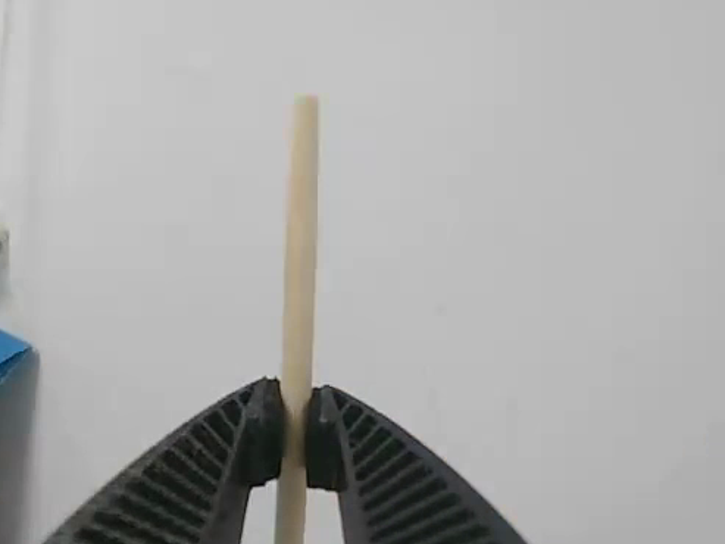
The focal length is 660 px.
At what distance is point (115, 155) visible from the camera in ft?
1.569

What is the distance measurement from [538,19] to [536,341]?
0.172 m

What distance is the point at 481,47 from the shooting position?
36.5 centimetres

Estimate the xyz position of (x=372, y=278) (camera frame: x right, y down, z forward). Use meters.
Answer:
(0.006, 0.004, 0.407)

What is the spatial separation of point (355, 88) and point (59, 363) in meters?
0.325

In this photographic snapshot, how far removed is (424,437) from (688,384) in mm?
148

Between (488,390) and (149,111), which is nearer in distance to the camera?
(488,390)

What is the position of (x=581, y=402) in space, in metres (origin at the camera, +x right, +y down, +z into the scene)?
(0.118, 0.070, 0.362)

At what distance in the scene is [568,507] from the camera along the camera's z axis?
14.55 inches

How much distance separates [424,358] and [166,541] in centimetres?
32.0

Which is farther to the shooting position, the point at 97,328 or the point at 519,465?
the point at 97,328

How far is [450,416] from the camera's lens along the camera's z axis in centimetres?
39.4

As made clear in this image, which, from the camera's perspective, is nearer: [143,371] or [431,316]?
[431,316]

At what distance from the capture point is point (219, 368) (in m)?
0.462

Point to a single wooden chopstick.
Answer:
[297, 238]

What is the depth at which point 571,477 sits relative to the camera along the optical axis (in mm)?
368

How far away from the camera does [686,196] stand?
1.088ft

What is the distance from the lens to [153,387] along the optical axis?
1.600ft
